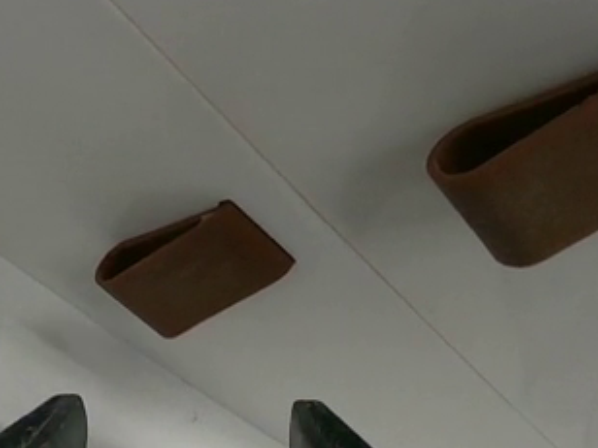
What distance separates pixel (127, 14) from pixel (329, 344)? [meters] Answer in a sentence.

Pixel (329, 344) lies at a distance from pixel (127, 14) of about 0.090 m.

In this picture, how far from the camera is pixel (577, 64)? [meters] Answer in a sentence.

The camera's distance to pixel (577, 64) comes out to 0.103 m.

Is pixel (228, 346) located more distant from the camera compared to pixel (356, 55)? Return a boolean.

true

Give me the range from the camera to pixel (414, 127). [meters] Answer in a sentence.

The camera is separated from pixel (414, 127) by 0.115 m.

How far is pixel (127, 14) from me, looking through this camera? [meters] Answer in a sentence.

The camera sees pixel (127, 14) at a depth of 0.110 m.

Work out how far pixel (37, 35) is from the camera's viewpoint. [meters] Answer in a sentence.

Along the camera's viewing axis, pixel (37, 35) is 0.116 m out.

